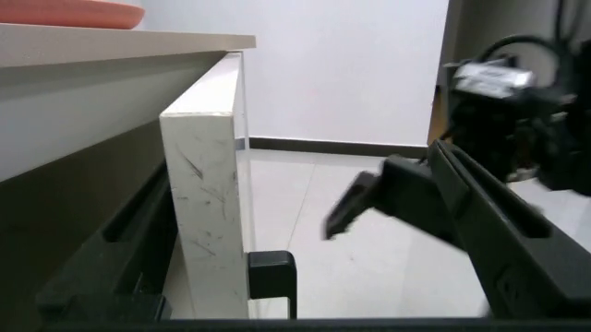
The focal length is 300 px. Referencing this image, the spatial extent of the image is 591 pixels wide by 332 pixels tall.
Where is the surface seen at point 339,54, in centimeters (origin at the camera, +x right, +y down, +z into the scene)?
(23.4, -60.2, 158.7)

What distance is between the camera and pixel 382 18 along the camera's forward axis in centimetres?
151.4

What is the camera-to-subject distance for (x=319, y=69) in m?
1.615

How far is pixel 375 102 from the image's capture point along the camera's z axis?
64.65 inches

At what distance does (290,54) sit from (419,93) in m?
0.695

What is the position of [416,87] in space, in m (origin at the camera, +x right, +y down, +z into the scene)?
(0.614, -0.416, 1.525)

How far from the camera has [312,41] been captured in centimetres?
157.4

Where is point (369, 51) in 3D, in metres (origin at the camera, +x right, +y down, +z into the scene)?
(0.391, -0.616, 1.569)

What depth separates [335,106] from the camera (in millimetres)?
1679

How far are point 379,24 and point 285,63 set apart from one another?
514 mm

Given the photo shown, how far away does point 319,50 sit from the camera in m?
1.587

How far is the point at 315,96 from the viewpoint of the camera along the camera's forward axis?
166.0 cm

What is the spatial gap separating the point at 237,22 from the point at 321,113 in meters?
0.644

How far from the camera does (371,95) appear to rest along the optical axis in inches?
64.33

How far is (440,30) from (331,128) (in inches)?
28.44

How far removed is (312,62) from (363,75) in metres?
0.280

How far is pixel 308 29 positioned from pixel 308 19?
0.143 feet

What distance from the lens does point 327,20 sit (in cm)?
153.6
